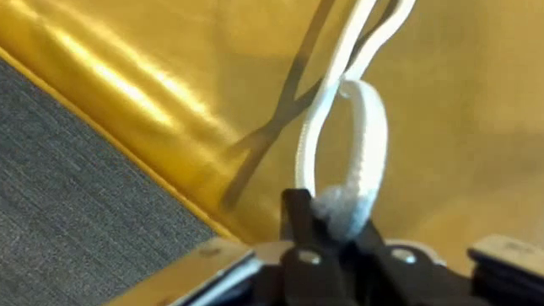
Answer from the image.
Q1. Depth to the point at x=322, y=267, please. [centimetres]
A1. 12.7 cm.

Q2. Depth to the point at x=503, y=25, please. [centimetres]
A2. 34.0 cm.

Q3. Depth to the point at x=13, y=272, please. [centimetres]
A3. 110.6 cm.

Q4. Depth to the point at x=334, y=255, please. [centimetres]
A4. 13.2 cm.

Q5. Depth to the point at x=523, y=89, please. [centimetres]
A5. 34.8 cm.

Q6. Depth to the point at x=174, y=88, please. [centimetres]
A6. 30.3 cm.

